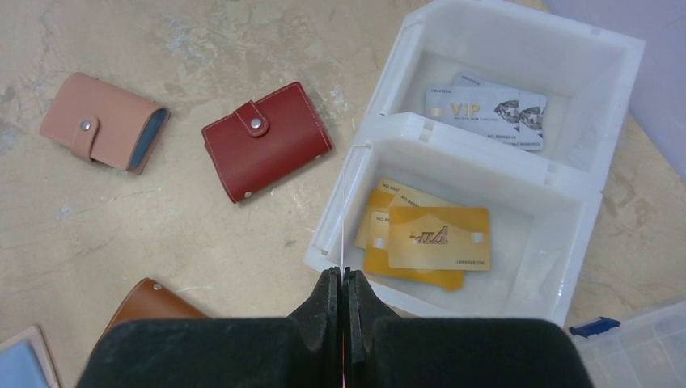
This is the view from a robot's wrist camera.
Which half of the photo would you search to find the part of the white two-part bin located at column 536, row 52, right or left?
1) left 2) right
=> 2
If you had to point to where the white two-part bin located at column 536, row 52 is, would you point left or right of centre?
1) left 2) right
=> 2
